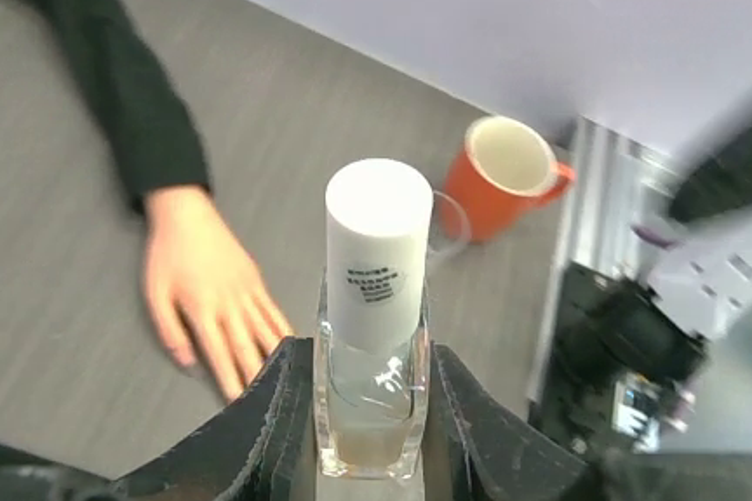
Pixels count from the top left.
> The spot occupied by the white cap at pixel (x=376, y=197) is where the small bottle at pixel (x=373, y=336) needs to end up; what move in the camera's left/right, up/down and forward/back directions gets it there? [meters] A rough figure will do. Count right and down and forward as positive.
0.00, -0.02, -0.01
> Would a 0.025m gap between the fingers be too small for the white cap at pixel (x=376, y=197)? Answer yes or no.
No.
